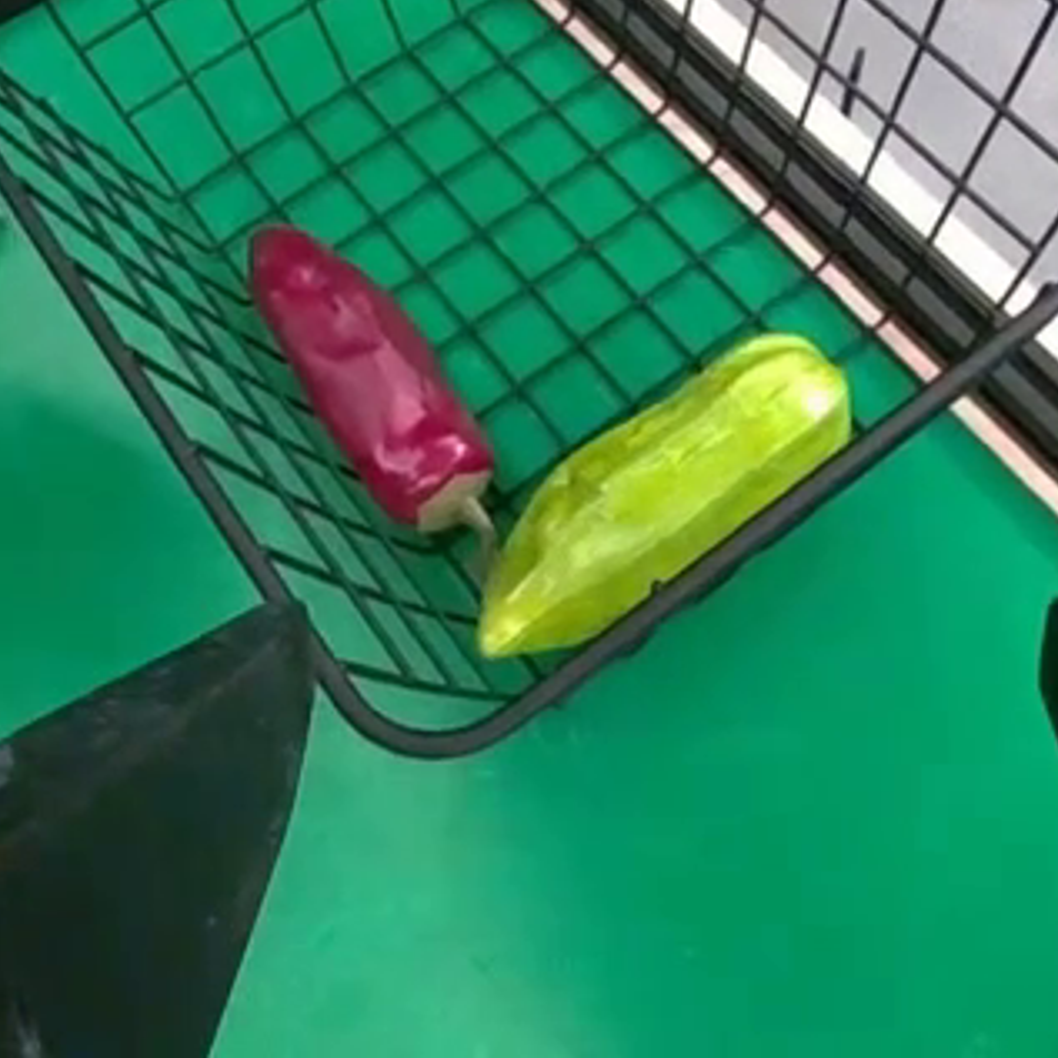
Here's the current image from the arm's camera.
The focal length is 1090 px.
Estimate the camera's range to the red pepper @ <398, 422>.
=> Close to 32.3 cm.
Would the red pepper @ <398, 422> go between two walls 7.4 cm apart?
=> yes
